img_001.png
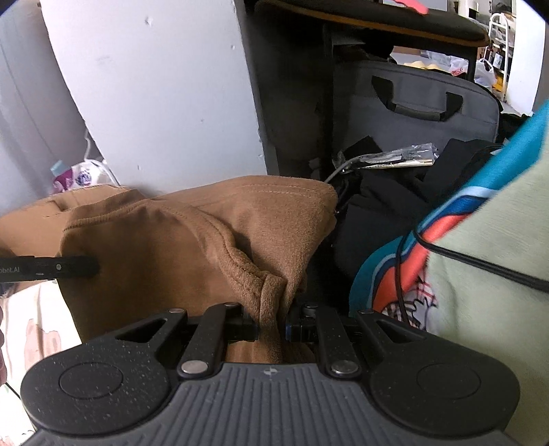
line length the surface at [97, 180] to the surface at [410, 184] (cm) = 52.5
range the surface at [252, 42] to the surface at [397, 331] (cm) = 30.8
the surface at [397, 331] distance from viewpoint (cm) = 6.8
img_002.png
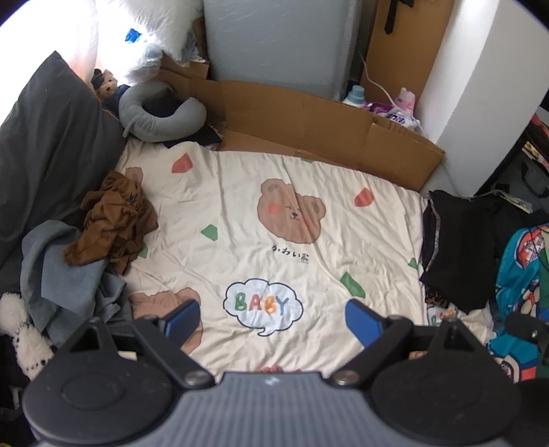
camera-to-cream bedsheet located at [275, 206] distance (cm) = 72.1
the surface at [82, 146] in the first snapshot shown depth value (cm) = 55.2
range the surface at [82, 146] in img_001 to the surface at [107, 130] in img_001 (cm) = 46.2
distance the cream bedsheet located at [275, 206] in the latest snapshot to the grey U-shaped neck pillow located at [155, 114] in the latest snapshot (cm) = 49.5
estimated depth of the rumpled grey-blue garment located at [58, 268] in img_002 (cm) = 45.4
